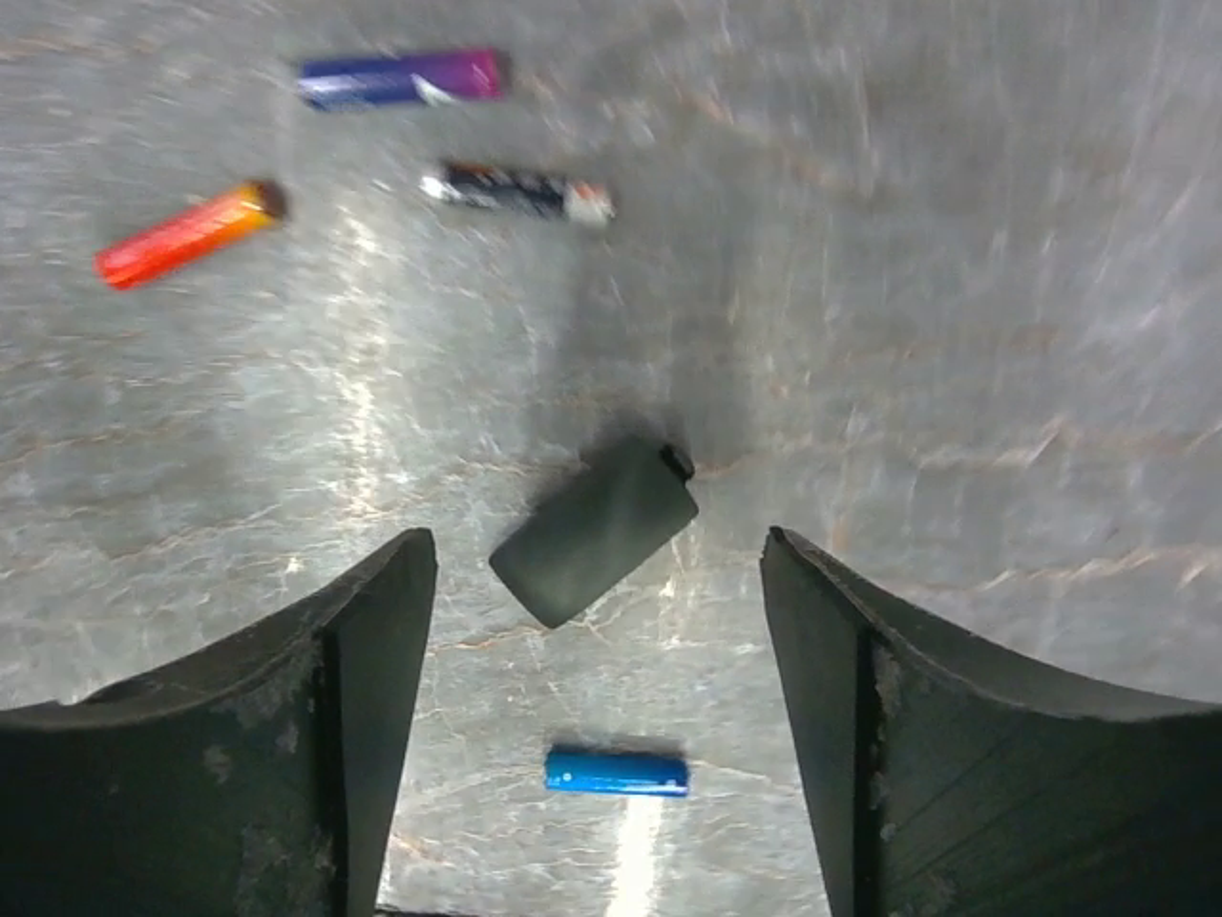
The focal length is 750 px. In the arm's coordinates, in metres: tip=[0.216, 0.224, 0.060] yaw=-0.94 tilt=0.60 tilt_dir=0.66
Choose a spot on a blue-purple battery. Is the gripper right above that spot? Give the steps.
Blue-purple battery: pixel (447, 77)
Where the gripper would land: (599, 485)
Offset right in the picture ≈ -0.033 m
Offset up in the picture ≈ 0.094 m
Picture right, in the arm's axes = (cos(yaw), sin(yaw)) = (cos(-0.94), sin(-0.94)) = (0.590, -0.808)
Picture up, in the arm's axes = (-sin(yaw), cos(yaw)) = (0.808, 0.590)
Move = offset right × picture right + offset up × picture up = -0.033 × (0.590, -0.808) + 0.094 × (0.808, 0.590) = (0.056, 0.082) m
New position = tip + move = (0.216, 0.224) + (0.056, 0.082) = (0.272, 0.306) m
Distance to move = √(0.056² + 0.082²) = 0.099 m
Lined up (within 0.02 m)? 0.099 ≥ 0.02, so no
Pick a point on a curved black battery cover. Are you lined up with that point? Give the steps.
Curved black battery cover: pixel (596, 530)
Where the gripper would land: (599, 485)
Offset right in the picture ≈ 0.000 m
Offset up in the picture ≈ -0.011 m
Picture right, in the arm's axes = (cos(yaw), sin(yaw)) = (cos(-0.94), sin(-0.94)) = (0.590, -0.808)
Picture up, in the arm's axes = (-sin(yaw), cos(yaw)) = (0.808, 0.590)
Move = offset right × picture right + offset up × picture up = 0.000 × (0.590, -0.808) + (-0.011) × (0.808, 0.590) = (-0.009, -0.006) m
New position = tip + move = (0.216, 0.224) + (-0.009, -0.006) = (0.207, 0.218) m
Distance to move = √((-0.009)² + (-0.006)²) = 0.011 m
Lined up (within 0.02 m)? 0.011 < 0.02, so yes
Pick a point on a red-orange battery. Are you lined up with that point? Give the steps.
Red-orange battery: pixel (249, 209)
Where the gripper would land: (599, 485)
Offset right in the picture ≈ -0.079 m
Offset up in the picture ≈ 0.068 m
Picture right, in the arm's axes = (cos(yaw), sin(yaw)) = (cos(-0.94), sin(-0.94)) = (0.590, -0.808)
Picture up, in the arm's axes = (-sin(yaw), cos(yaw)) = (0.808, 0.590)
Move = offset right × picture right + offset up × picture up = -0.079 × (0.590, -0.808) + 0.068 × (0.808, 0.590) = (0.008, 0.104) m
New position = tip + move = (0.216, 0.224) + (0.008, 0.104) = (0.224, 0.328) m
Distance to move = √(0.008² + 0.104²) = 0.104 m
Lined up (within 0.02 m)? 0.104 ≥ 0.02, so no
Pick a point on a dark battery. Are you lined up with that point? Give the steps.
Dark battery: pixel (531, 191)
Where the gripper would land: (599, 485)
Offset right in the picture ≈ -0.015 m
Offset up in the picture ≈ 0.071 m
Picture right, in the arm's axes = (cos(yaw), sin(yaw)) = (cos(-0.94), sin(-0.94)) = (0.590, -0.808)
Picture up, in the arm's axes = (-sin(yaw), cos(yaw)) = (0.808, 0.590)
Move = offset right × picture right + offset up × picture up = -0.015 × (0.590, -0.808) + 0.071 × (0.808, 0.590) = (0.049, 0.054) m
New position = tip + move = (0.216, 0.224) + (0.049, 0.054) = (0.265, 0.278) m
Distance to move = √(0.049² + 0.054²) = 0.073 m
Lined up (within 0.02 m)? 0.073 ≥ 0.02, so no
